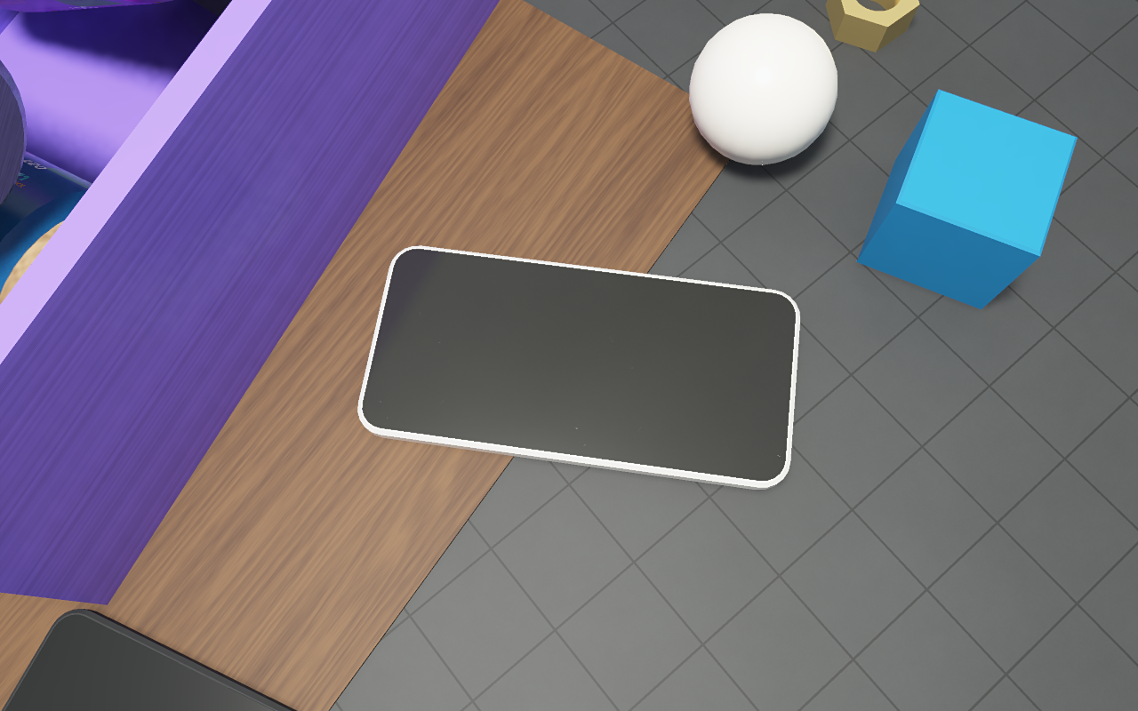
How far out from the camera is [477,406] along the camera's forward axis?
0.334 m

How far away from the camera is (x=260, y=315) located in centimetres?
33.1

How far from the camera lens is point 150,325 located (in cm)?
27.3

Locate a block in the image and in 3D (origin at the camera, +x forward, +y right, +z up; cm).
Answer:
[968, 200], at (31.1, 13.9, 5.4)

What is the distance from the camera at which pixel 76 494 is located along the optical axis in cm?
27.6

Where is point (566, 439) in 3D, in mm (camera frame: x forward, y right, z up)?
(329, -1, -31)

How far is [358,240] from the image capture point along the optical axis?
36.6cm

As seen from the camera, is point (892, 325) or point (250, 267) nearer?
point (250, 267)

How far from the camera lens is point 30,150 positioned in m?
0.380

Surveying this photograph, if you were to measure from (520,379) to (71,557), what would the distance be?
16.0cm

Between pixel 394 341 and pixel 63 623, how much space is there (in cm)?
15.0

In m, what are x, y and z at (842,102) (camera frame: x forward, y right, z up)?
(0.384, 0.117, 0.108)

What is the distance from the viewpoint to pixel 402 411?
334 millimetres

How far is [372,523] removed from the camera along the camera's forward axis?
1.078 feet

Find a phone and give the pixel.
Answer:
[585,367]

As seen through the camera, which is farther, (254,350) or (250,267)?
(254,350)

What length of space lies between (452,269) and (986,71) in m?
0.246

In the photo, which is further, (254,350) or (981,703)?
(254,350)

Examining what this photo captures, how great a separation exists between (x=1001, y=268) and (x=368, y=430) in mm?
238
